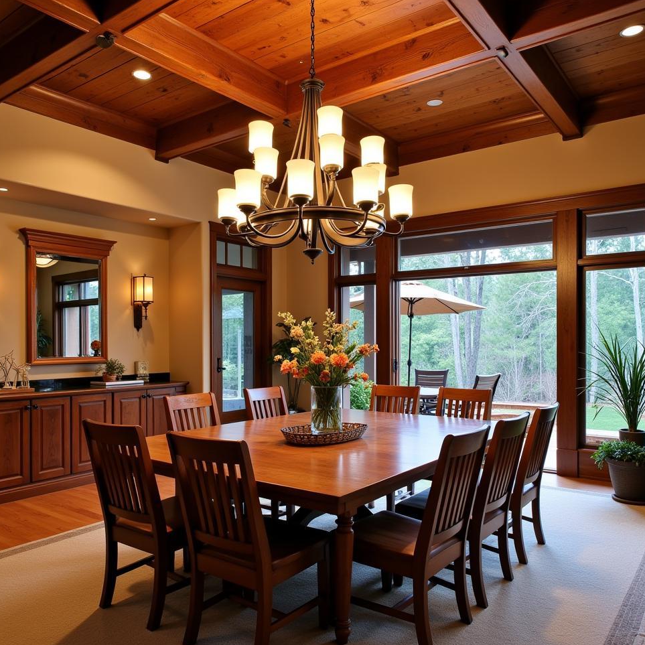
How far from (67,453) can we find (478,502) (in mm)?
3614

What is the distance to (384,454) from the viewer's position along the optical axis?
2641mm

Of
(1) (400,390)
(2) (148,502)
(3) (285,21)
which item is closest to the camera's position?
(2) (148,502)

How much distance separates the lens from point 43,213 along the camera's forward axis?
4.99 meters

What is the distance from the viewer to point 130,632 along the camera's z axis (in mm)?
2381

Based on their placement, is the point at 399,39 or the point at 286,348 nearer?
the point at 399,39

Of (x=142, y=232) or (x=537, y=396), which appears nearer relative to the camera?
(x=142, y=232)

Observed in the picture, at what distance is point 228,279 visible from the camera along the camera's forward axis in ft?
20.7

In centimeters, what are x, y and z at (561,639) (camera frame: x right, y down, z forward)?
(99, 131, 232)

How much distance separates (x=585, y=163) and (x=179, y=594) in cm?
467

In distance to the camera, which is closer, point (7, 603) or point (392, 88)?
point (7, 603)

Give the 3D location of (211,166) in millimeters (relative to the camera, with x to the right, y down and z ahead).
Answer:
(-1186, -1674, 5981)

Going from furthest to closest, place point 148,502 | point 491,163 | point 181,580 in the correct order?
point 491,163, point 181,580, point 148,502

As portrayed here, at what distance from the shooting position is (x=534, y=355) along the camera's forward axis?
24.9 feet

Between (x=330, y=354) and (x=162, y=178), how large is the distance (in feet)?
10.8

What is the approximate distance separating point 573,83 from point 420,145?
163cm

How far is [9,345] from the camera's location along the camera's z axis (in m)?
4.70

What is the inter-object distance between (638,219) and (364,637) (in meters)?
4.18

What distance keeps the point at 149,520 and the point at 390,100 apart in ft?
12.7

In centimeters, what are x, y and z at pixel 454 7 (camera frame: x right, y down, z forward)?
(70, -167, 298)

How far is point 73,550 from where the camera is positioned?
3.34 m

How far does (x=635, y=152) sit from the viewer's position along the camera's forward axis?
476 cm

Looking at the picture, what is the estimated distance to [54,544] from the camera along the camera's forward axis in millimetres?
3415
